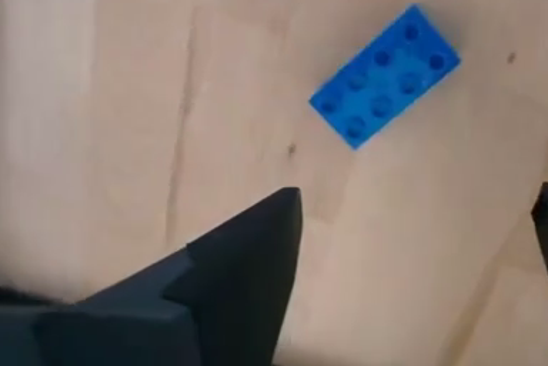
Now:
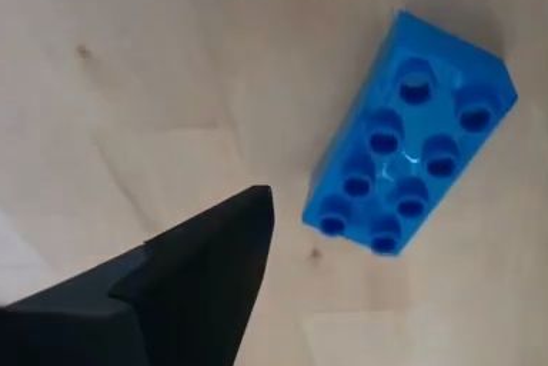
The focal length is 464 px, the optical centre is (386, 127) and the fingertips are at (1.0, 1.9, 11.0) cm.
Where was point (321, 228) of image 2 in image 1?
[319, 108]
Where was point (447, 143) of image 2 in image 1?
[414, 78]
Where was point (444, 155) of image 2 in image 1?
[411, 84]
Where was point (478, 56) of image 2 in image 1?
[445, 42]
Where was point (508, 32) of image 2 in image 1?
[466, 37]
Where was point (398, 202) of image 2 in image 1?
[374, 105]
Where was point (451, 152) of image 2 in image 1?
[414, 84]
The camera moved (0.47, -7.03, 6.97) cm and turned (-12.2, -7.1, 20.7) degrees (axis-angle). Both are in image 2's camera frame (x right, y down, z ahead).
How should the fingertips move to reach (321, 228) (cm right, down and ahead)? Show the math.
Same point in image 1: (319, 108)
Lens distortion: small
Corrected for the turn = (319, 108) rotated by (12.2, 7.1, -20.7) degrees = (355, 25)
Disparity in y = 25 - 228 = -203 px
Pixels from centre = 25 - 127 = -102 px
Depth = (focal length * move down - pixels from centre * move ahead) / disparity = (464 * (-7.03) - (-102) * 6.97) / (-203) = (-3261.92 - (-710.94)) / (-203) = -2550.98 / (-203) = 12.6 cm
Right of the camera = (x - centre x) * depth / focal length = (321 - 386) * 12.6 / 464 = -1.8 cm
Down from the camera = (y - centre y) * depth / focal length = (228 - 127) * 12.6 / 464 = 2.7 cm
From the fingertips = (right, down, depth) - fingertips = (-1.8, 2.7, 12.6) - (1.0, 1.9, 11.0) = (-2.8, 0.8, 1.6) cm
Between the fingers? maybe
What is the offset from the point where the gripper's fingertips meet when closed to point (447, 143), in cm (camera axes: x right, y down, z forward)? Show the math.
Same point in image 1: (414, 78)
Lens distortion: small
Corrected for the turn = (414, 78) rotated by (12.2, 7.1, -20.7) degrees = (435, -43)
Disparity in y = -43 - 143 = -186 px
Pixels from centre = -43 - 127 = -170 px
Depth = (focal length * move down - pixels from centre * move ahead) / disparity = (464 * (-7.03) - (-170) * 6.97) / (-186) = (-3261.92 - (-1184.9)) / (-186) = -2077.02 / (-186) = 11.2 cm
Right of the camera = (x - centre x) * depth / focal length = (447 - 386) * 11.2 / 464 = 1.5 cm
Down from the camera = (y - centre y) * depth / focal length = (143 - 127) * 11.2 / 464 = 0.4 cm
From the fingertips = (right, down, depth) - fingertips = (1.5, 0.4, 11.2) - (1.0, 1.9, 11.0) = (0.5, -1.5, 0.2) cm
Between the fingers? maybe
